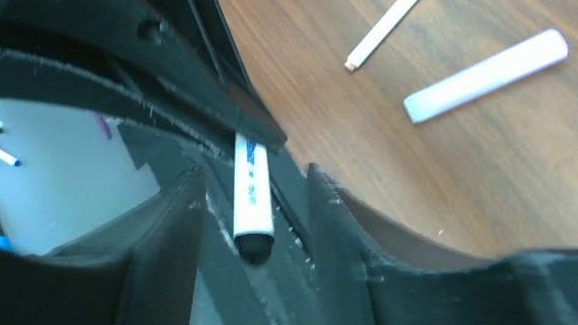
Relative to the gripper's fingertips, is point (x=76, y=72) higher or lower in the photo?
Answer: higher
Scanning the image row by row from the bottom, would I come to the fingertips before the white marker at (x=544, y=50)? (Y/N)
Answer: Y
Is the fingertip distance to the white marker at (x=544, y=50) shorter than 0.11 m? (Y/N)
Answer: N
